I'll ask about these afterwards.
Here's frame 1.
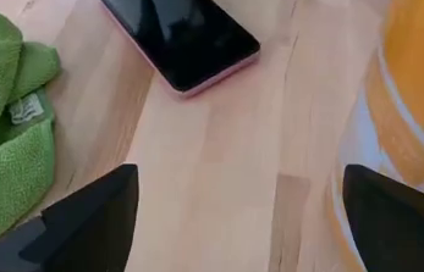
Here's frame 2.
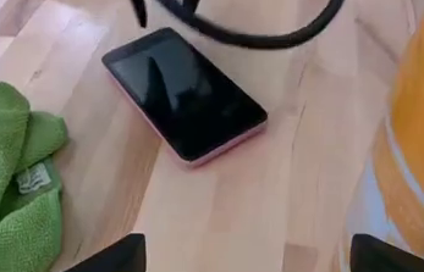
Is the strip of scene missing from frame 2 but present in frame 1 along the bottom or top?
bottom

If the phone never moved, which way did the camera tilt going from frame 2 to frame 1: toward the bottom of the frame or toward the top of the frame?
toward the bottom of the frame

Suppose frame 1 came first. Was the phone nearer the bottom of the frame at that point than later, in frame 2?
no

